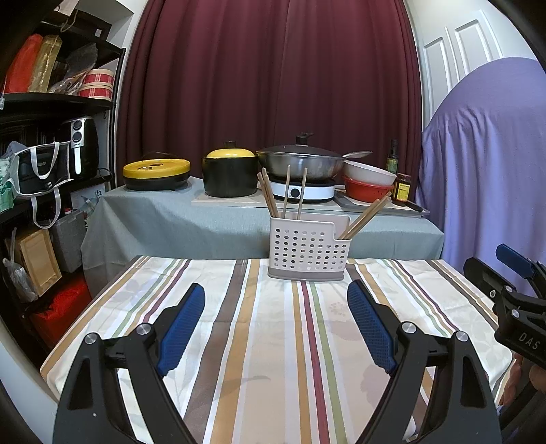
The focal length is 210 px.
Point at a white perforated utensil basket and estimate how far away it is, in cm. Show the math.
Pixel: (306, 250)
Endpoints: (270, 244), (349, 248)
Size in the image = √((349 − 270)² + (248 − 244)²) = 79 px
Physical size ≈ 18.3 cm
Depth = focal length × physical size ÷ size in the image = 210 × 18.3 ÷ 79 = 48.6 cm
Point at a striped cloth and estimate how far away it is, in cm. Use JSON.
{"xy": [277, 364], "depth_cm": 26.3}
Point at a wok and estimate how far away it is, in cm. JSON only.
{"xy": [323, 164], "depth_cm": 62.5}
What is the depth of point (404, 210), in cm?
70.3
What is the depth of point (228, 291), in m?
0.43
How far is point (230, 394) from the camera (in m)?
0.21
